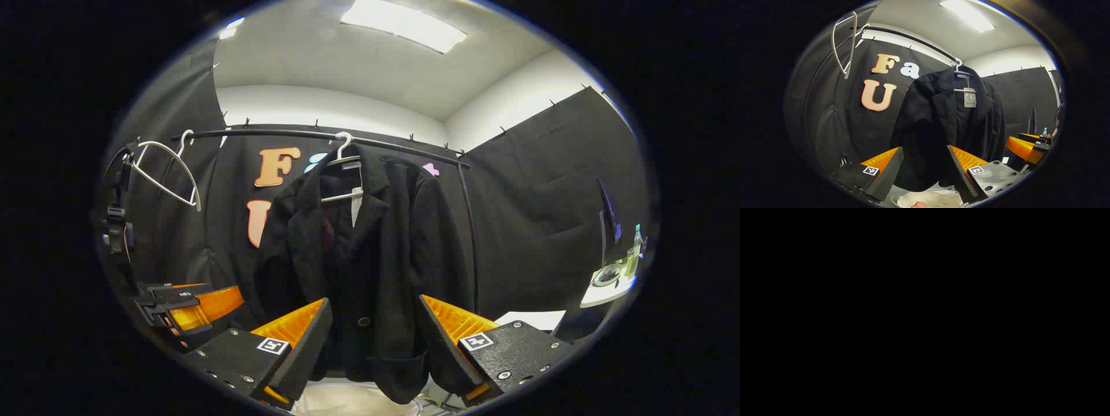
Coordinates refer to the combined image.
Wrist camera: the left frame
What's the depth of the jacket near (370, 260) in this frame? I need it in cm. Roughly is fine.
29
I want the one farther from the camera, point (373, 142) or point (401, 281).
point (373, 142)
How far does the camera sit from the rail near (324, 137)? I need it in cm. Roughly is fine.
39
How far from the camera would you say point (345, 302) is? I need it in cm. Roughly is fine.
29
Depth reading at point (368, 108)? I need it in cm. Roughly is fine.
239
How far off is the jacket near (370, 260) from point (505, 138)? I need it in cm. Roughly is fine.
152
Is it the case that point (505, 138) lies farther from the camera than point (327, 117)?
nope
